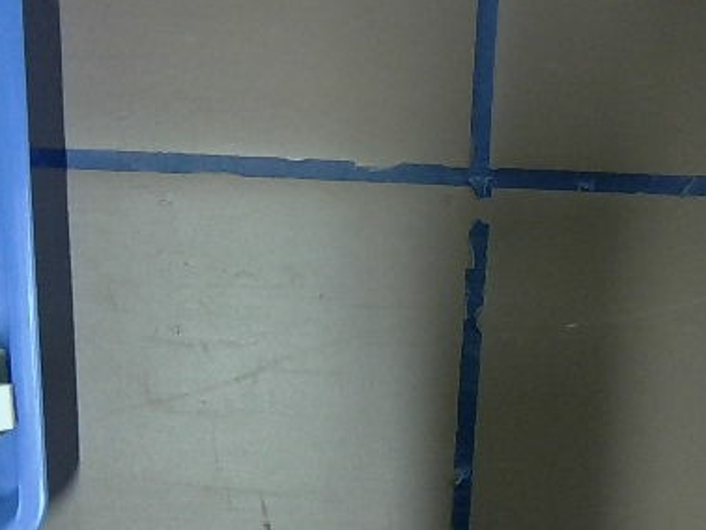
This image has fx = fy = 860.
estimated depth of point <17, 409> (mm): 425
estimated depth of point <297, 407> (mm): 455
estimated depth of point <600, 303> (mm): 439
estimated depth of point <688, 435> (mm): 448
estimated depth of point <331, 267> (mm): 443
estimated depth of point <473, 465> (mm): 456
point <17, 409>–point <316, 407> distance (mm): 146
